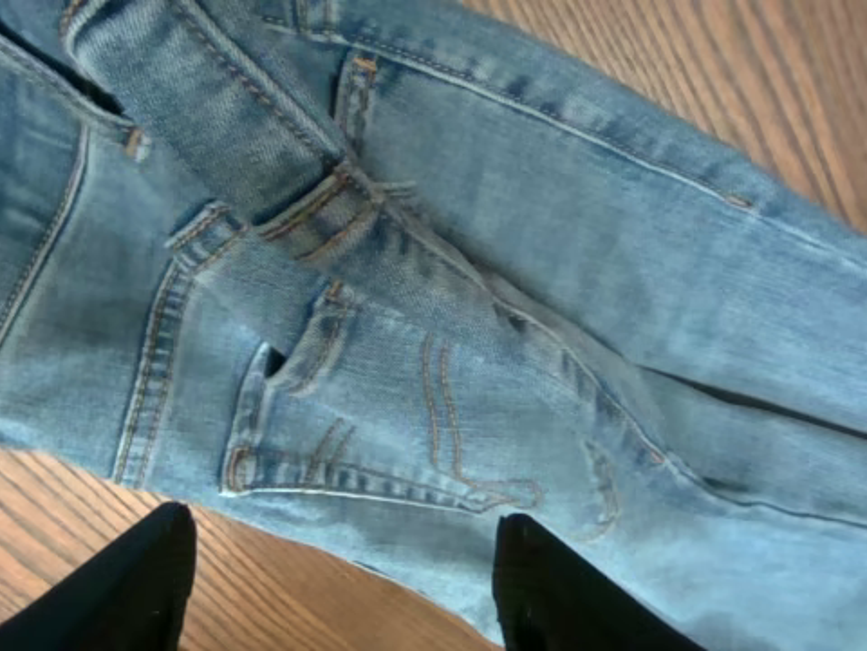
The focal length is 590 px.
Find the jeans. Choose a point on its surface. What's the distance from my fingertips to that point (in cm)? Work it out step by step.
Where the fingertips would meet: at (342, 534), depth ≈ 9.5 cm
Jeans: at (316, 264), depth ≈ 18.6 cm
Forward = object depth - fingertip depth = 18.6 - 9.5 = 9.1 cm
Right of the fingertips ≈ -0.9 cm
Down from the fingertips ≈ -5.3 cm
Total distance = sqrt(forward^2 + right^2 + down^2) = sqrt(9.1^2 + (-0.9)^2 + (-5.3)^2) = 10.6 cm
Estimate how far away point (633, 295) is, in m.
0.223
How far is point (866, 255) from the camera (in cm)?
22.1
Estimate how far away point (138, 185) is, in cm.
17.9
